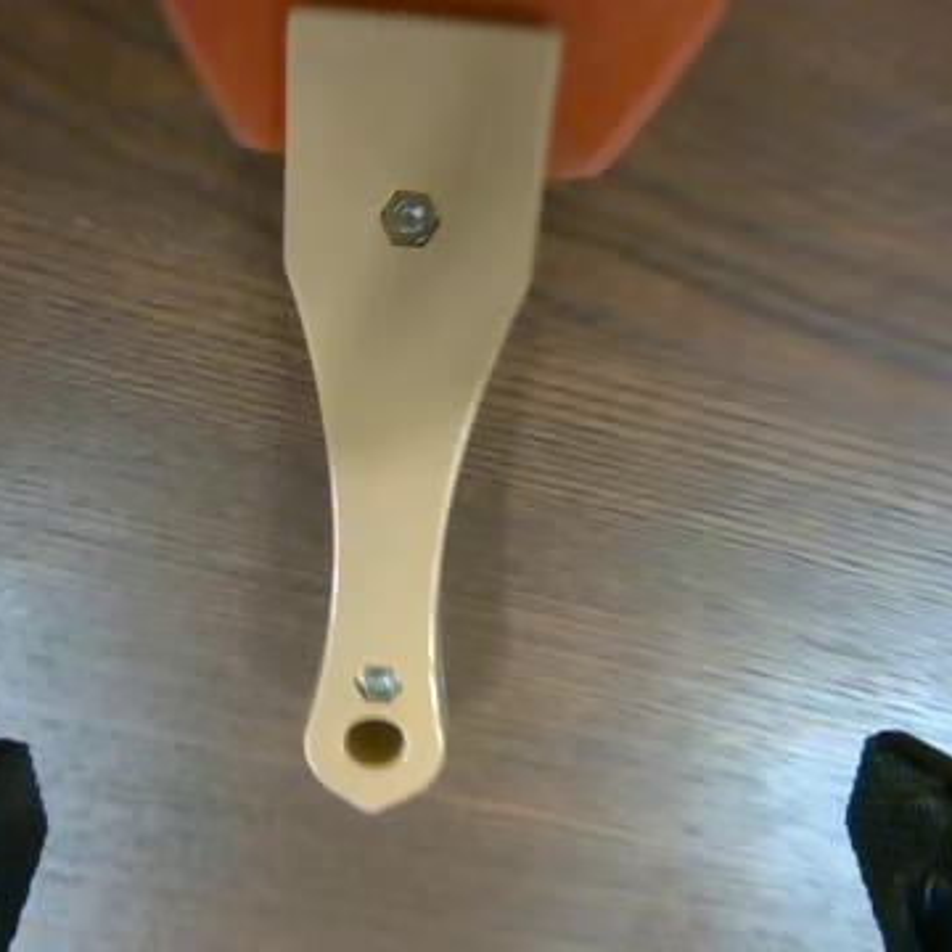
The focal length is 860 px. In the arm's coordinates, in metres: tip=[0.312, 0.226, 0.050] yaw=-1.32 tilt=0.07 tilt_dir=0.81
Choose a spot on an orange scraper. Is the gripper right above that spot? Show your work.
Orange scraper: pixel (429, 104)
Where the gripper would land: (459, 535)
Gap right in the picture ~ -0.005 m
Gap up in the picture ~ 0.070 m
Picture right, in the arm's axes = (cos(yaw), sin(yaw)) = (cos(-1.32), sin(-1.32)) = (0.248, -0.969)
Picture up, in the arm's axes = (-sin(yaw), cos(yaw)) = (0.969, 0.248)
Move = gap right * picture right + gap up * picture up = -0.005 * (0.248, -0.969) + 0.070 * (0.969, 0.248) = (0.067, 0.022) m
Goal = tip + move = (0.312, 0.226) + (0.067, 0.022) = (0.379, 0.248) m
Distance to move = sqrt(0.067**2 + 0.022**2) = 0.071 m
Lined up (within 0.02 m)? 0.071 >= 0.02, so no
